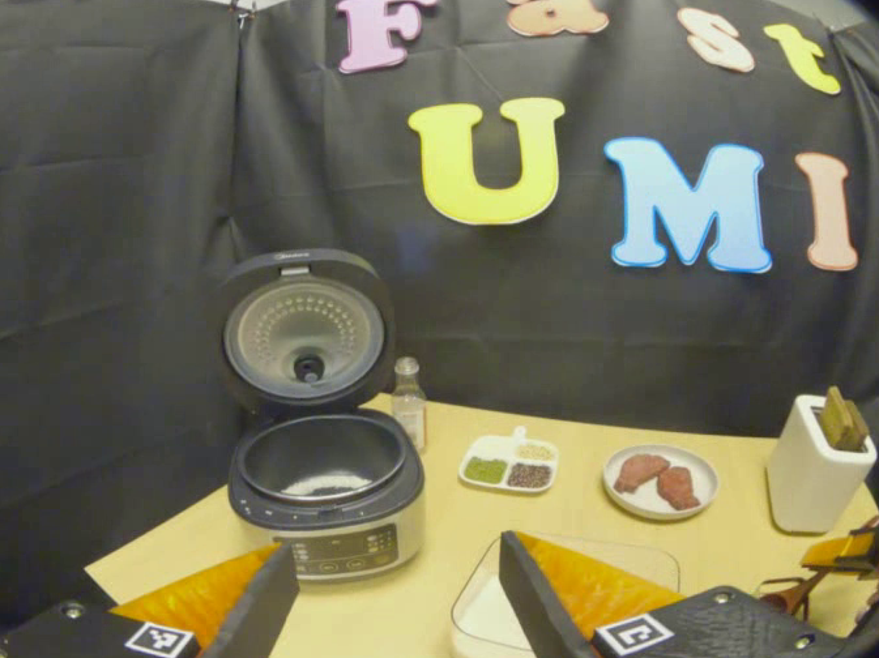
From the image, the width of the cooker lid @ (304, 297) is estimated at 238 mm.
